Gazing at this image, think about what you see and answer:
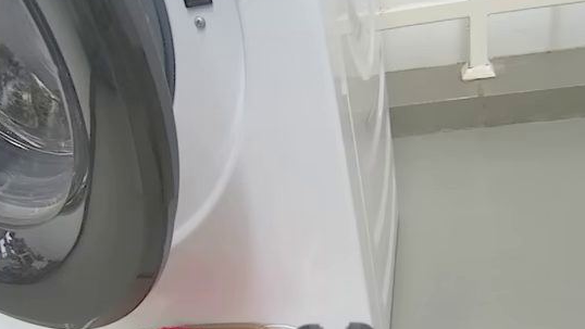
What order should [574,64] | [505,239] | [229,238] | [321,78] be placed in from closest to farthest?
[321,78], [229,238], [505,239], [574,64]

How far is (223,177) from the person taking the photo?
504mm

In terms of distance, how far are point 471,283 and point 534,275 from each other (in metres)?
0.085

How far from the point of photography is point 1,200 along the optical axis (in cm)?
55.5

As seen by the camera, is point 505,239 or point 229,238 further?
point 505,239

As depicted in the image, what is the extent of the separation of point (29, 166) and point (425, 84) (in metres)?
0.894

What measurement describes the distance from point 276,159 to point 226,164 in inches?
2.07

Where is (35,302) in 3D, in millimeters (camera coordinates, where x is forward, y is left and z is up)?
(513, 249, -134)

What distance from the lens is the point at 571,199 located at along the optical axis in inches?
33.26

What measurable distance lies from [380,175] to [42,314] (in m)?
0.407

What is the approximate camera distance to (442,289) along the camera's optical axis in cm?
72.6

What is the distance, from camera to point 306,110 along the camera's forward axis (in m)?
0.448

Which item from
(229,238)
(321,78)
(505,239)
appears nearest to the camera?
(321,78)

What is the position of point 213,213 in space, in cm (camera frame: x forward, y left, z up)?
(52.2, 7.6, -4.8)

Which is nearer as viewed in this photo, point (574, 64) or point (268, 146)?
point (268, 146)

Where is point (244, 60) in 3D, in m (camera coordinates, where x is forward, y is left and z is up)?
(0.446, 0.038, 0.081)

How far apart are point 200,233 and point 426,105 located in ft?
2.482

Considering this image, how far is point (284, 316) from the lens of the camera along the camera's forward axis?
567 millimetres

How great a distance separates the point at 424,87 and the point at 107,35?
0.997 meters

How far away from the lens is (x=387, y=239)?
0.709m

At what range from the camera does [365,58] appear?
58.4 centimetres

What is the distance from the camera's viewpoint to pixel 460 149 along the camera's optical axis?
42.79 inches
